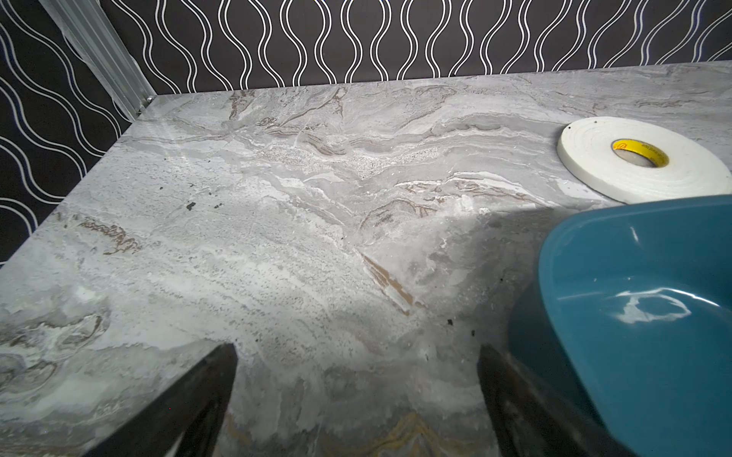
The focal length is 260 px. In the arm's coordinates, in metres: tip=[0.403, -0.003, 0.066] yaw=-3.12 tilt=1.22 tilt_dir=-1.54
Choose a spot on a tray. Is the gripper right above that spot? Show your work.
Tray: at (634, 277)
Spot straight below the gripper: (362, 394)
Gap right in the image ≈ 0.162 m
Gap up in the image ≈ 0.051 m
Image right, in the arm's axes = (cos(yaw), sin(yaw)) = (cos(-3.12), sin(-3.12)) = (-1.000, -0.022)
Image up, in the arm's axes = (-sin(yaw), cos(yaw)) = (0.022, -1.000)
Move = gap right · image right + gap up · image up = 0.162 · (-1.000, -0.022) + 0.051 · (0.022, -1.000) = (-0.161, -0.055) m
Goal = tip + move = (0.403, -0.003) + (-0.161, -0.055) = (0.242, -0.058) m
Length of the move = √((-0.161)² + (-0.055)²) = 0.170 m
Lined up (within 0.02 m)? 0.170 ≥ 0.02, so no
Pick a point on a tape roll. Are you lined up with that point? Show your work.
Tape roll: at (641, 158)
Spot straight below the gripper: (362, 394)
Gap right in the image ≈ 0.271 m
Gap up in the image ≈ 0.177 m
Image right, in the arm's axes = (cos(yaw), sin(yaw)) = (cos(-3.12), sin(-3.12)) = (-1.000, -0.022)
Image up, in the arm's axes = (-sin(yaw), cos(yaw)) = (0.022, -1.000)
Move = gap right · image right + gap up · image up = 0.271 · (-1.000, -0.022) + 0.177 · (0.022, -1.000) = (-0.267, -0.183) m
Goal = tip + move = (0.403, -0.003) + (-0.267, -0.183) = (0.136, -0.186) m
Length of the move = √((-0.267)² + (-0.183)²) = 0.324 m
Lined up (within 0.02 m)? 0.324 ≥ 0.02, so no
